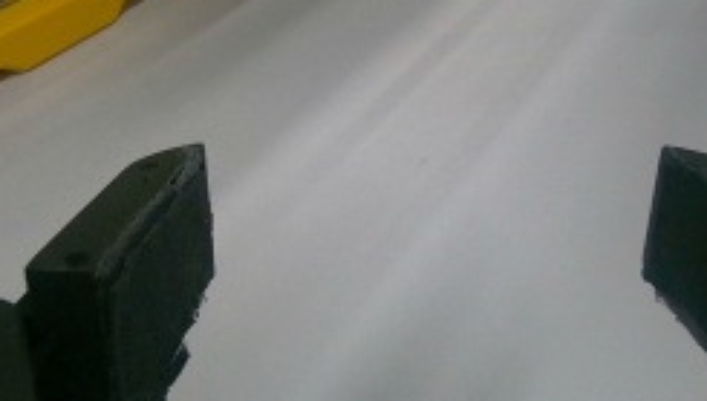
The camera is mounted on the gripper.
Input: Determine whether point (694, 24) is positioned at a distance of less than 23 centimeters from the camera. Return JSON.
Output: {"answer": false}
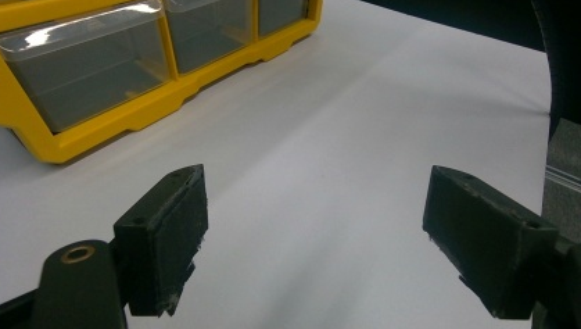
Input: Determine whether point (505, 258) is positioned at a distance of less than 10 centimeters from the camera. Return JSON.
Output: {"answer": true}
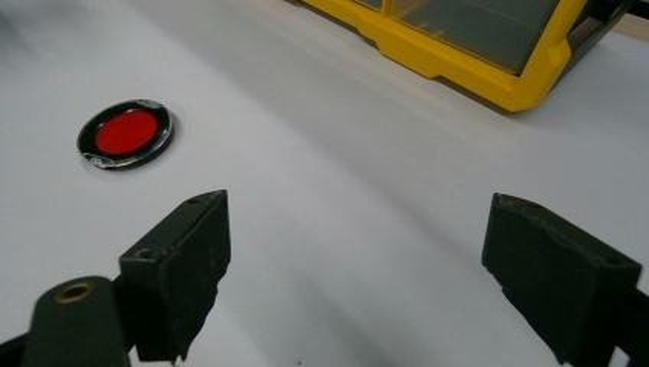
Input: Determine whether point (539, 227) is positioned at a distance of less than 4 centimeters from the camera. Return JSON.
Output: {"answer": false}
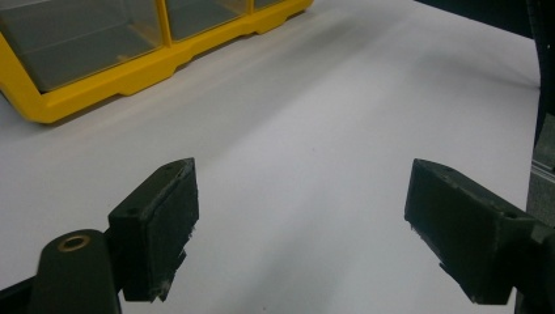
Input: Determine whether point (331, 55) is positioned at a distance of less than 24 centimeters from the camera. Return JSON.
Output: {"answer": false}
